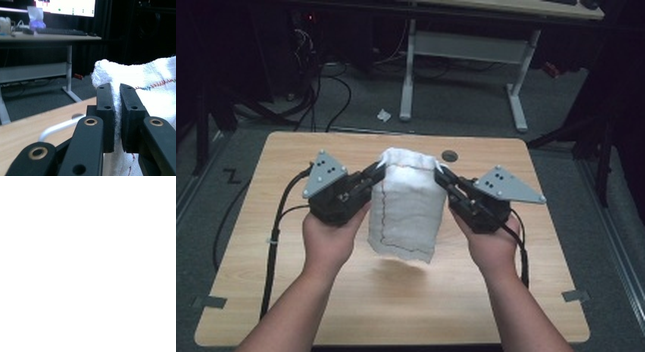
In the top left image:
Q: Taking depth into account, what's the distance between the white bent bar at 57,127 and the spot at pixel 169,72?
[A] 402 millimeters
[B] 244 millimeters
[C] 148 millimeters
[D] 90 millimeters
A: [A]
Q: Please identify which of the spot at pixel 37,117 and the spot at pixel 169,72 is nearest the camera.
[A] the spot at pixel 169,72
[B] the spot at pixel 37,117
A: [A]
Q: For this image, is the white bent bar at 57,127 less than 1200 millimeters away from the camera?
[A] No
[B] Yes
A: [B]
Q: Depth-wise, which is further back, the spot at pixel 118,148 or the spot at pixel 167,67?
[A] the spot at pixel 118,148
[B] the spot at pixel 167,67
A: [B]
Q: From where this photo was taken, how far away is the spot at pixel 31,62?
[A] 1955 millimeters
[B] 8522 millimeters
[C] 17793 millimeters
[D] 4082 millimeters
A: [A]
